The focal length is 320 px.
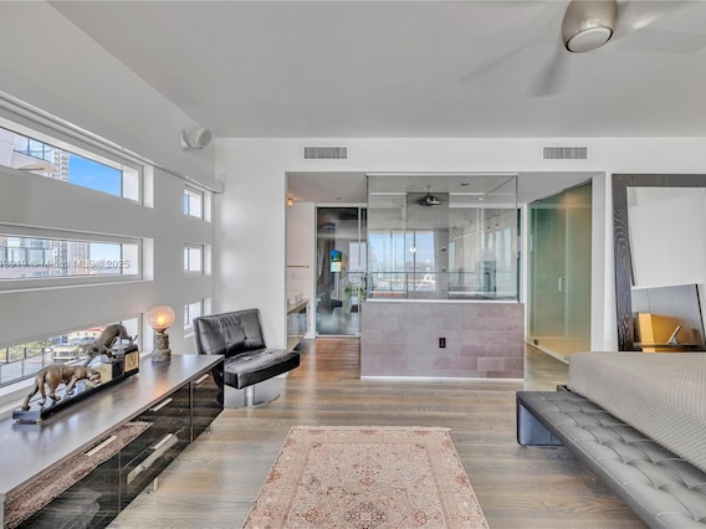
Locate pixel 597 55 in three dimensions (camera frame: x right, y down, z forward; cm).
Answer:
(164, -141, 207)

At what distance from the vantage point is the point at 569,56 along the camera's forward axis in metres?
2.09

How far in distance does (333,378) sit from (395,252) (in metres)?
1.71

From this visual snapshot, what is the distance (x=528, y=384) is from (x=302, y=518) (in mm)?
2929

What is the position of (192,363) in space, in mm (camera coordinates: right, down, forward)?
(-1200, 742, 2469)

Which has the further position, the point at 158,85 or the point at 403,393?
the point at 403,393

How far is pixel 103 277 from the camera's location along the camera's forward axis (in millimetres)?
2303

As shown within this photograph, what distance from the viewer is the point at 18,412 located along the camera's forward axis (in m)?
1.56

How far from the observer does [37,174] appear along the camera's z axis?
1.80 meters

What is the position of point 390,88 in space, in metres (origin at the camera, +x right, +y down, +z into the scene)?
(0.31, -1.41, 2.56)

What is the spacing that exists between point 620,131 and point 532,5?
247 cm

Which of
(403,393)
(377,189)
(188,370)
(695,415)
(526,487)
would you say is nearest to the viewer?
(695,415)

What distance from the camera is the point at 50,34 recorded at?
186 centimetres

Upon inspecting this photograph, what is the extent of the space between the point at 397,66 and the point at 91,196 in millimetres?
2196

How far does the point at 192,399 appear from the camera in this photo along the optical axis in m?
2.22

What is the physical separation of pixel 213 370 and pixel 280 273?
152 cm

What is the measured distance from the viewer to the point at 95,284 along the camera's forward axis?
2168 mm

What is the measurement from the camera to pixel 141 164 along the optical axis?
102 inches

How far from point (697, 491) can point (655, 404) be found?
1.34ft

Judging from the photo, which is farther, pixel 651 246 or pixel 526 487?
pixel 651 246

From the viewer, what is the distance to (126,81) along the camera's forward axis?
2.41 m

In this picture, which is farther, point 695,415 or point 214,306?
point 214,306

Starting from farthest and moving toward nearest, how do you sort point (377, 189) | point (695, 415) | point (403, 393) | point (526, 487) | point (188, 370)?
point (377, 189)
point (403, 393)
point (188, 370)
point (526, 487)
point (695, 415)
